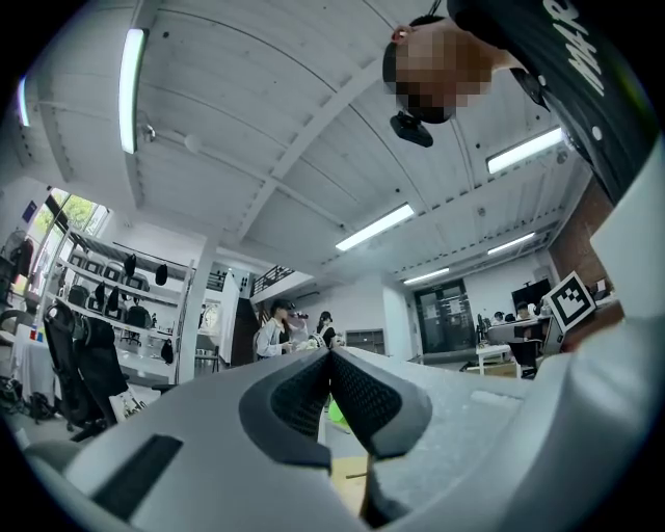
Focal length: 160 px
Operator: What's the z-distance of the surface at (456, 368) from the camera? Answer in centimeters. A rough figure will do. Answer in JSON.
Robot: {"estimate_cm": 301}
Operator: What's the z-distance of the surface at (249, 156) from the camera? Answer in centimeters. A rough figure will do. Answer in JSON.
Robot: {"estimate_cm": 141}
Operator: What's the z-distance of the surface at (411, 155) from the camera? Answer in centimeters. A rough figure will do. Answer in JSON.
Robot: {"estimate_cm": 144}
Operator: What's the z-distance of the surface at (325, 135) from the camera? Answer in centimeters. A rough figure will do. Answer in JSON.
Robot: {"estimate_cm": 130}
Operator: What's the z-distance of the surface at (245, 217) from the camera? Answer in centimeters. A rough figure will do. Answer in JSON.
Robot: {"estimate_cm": 212}
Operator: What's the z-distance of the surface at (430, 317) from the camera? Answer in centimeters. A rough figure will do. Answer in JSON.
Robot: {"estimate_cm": 500}
